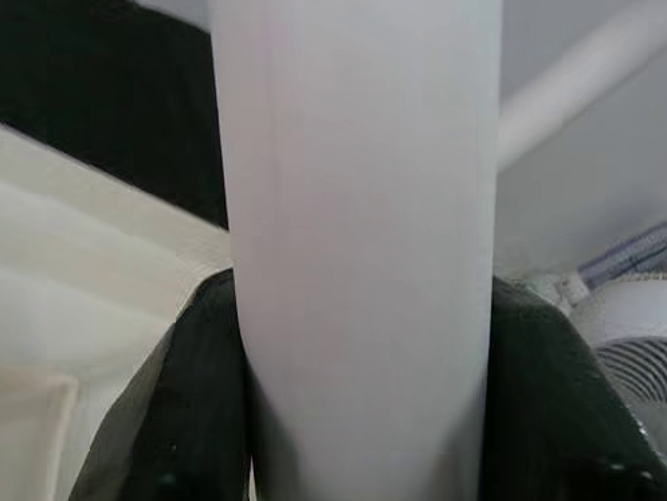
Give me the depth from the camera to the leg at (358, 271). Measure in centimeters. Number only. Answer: 6.0
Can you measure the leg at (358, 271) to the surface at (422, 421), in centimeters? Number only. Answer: 2.0
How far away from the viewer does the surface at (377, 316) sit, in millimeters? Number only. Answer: 61
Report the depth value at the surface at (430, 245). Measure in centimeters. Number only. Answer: 6.2
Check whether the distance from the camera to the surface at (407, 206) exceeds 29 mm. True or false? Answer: True.
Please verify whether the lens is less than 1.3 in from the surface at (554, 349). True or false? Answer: False.
